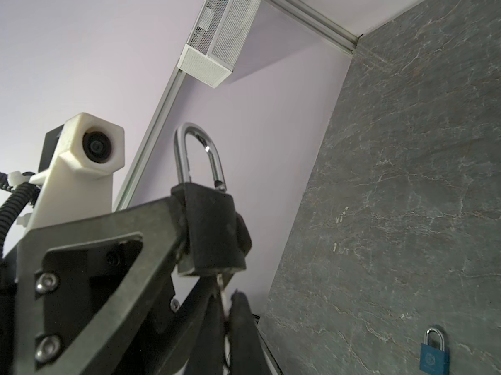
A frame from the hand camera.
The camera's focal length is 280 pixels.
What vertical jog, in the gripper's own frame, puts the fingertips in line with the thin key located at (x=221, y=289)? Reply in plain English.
0.4cm up.

